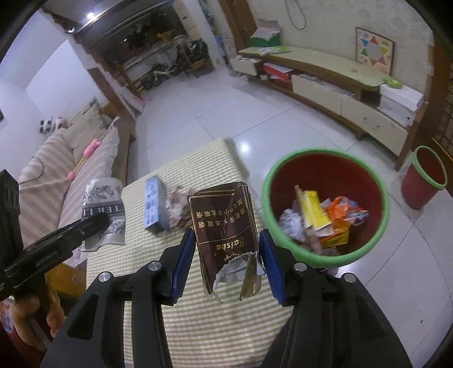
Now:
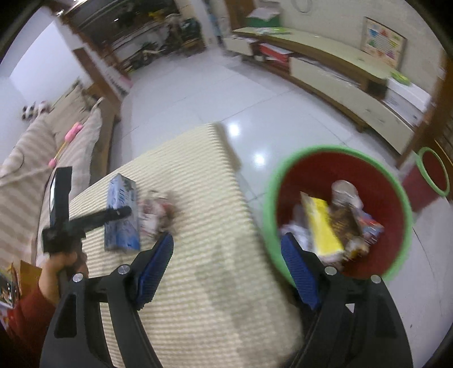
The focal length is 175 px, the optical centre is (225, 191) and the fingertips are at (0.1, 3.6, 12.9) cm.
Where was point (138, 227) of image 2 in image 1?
[168, 214]
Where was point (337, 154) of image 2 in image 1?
[325, 155]
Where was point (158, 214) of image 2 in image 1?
[183, 204]
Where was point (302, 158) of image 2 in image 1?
[294, 159]
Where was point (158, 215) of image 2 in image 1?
[183, 205]
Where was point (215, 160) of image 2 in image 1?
[227, 168]
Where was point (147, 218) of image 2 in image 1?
[175, 207]
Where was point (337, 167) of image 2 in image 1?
[326, 166]
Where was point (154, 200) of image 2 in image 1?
[180, 194]
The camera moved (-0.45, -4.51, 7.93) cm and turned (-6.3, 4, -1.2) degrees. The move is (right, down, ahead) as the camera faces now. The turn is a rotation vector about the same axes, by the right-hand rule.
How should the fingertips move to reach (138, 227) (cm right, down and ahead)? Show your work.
Match in image 1: (168, 214)
Lens distortion: too large to triangulate
Estimated depth ≈ 29.2 cm
Right of the camera ≈ -16.4 cm
Down from the camera ≈ 6.7 cm
From the fingertips = (right, down, depth) − fingertips = (-16.4, 6.7, 29.2) − (0.1, 3.6, 12.9) = (-16.5, 3.1, 16.3) cm
Between the fingers? no
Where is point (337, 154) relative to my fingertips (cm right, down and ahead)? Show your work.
Match in image 1: (325, 155)
Lens distortion: too large to triangulate
Estimated depth ≈ 25.5 cm
Right of the camera ≈ 19.5 cm
Down from the camera ≈ -6.5 cm
From the fingertips = (right, down, depth) − fingertips = (19.5, -6.5, 25.5) − (0.1, 3.6, 12.9) = (19.4, -10.1, 12.6) cm
Between the fingers? no
